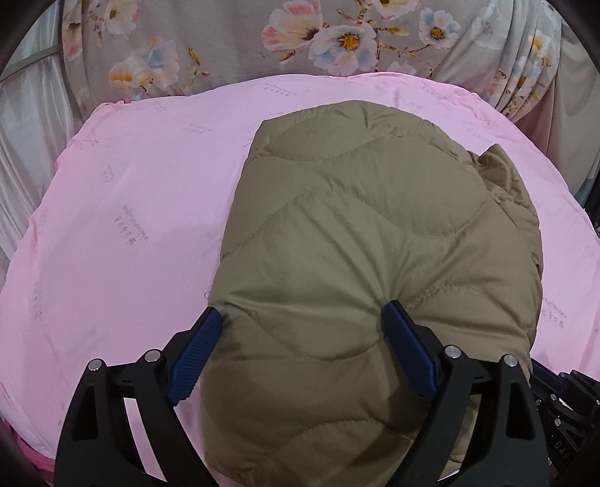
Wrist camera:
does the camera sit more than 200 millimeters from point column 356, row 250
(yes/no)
no

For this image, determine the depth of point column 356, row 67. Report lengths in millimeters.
572 millimeters

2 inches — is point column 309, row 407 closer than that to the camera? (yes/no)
no

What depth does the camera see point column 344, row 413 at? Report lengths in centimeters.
8.7 centimeters

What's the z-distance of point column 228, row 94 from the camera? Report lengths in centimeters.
52.6 centimeters

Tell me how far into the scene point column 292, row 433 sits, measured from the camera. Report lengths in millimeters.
85 millimeters

